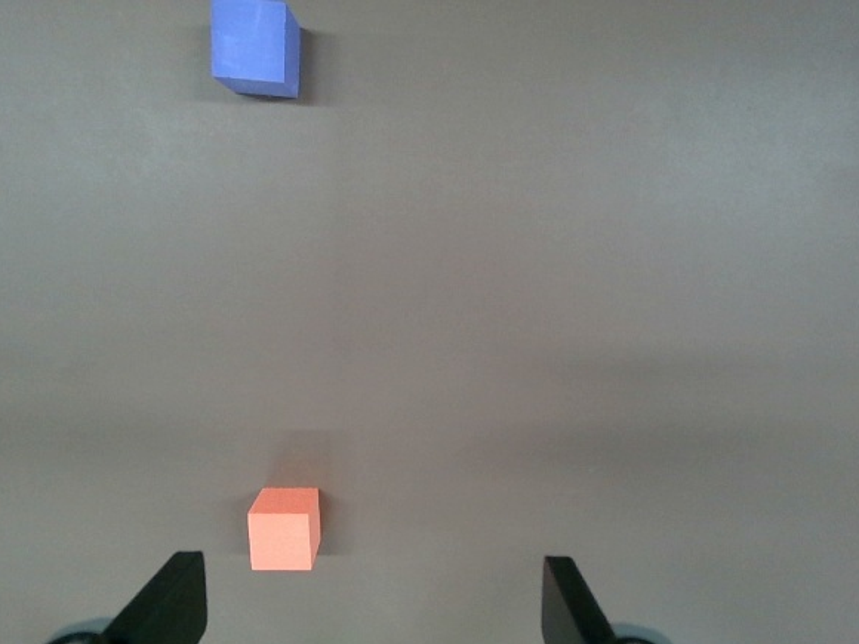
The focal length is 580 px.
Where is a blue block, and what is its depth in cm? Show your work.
Pixel: (256, 33)
Edge pixels: (212, 48), (299, 48)
Apparent size = 299 - 212 = 87 px
Actual size ≈ 7.2 cm
Depth = focal length · actual size / apparent size = 580 · 7.2 / 87 = 48.0 cm
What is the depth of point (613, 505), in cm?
62.1
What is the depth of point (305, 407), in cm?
59.3
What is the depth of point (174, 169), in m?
0.537
